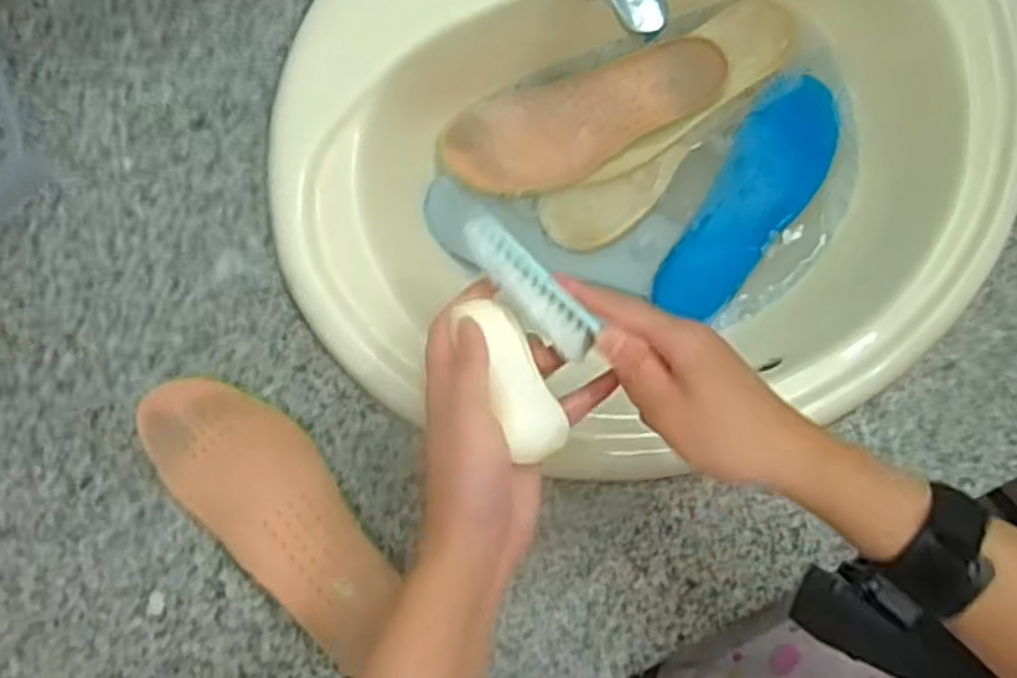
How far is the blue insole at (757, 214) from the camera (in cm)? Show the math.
Opposite edges: (823, 81), (688, 320)
Real size ≈ 22.3 cm
Apparent size = √((823 − 688)² + (320 − 81)²) = 274 px
Focal length ≈ 820 px
Distance from the camera = focal length × real size ÷ apparent size = 820 × 22.3 ÷ 274 = 66.7 cm
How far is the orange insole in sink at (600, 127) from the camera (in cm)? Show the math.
Opposite edges: (442, 167), (726, 76)
Real size ≈ 23.6 cm
Apparent size = √((726 − 442)² + (167 − 76)²) = 298 px
Distance from the camera = focal length × real size ÷ apparent size = 820 × 23.6 ÷ 298 = 64.9 cm
